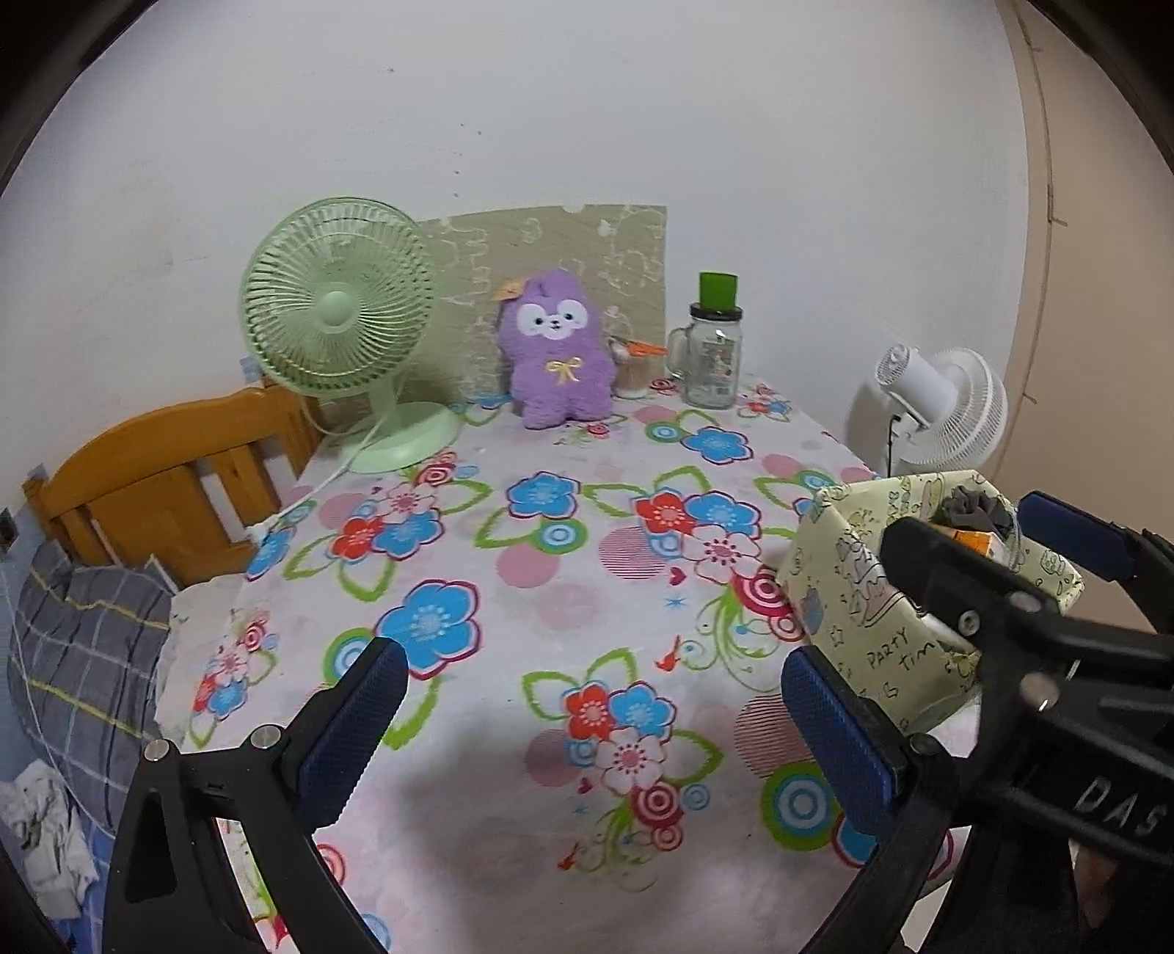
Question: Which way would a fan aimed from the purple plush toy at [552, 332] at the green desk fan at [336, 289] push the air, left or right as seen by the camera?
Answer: left

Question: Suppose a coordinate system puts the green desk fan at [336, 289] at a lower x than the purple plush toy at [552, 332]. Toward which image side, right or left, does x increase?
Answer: right

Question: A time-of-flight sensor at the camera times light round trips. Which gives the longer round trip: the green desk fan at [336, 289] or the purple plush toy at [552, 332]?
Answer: the purple plush toy

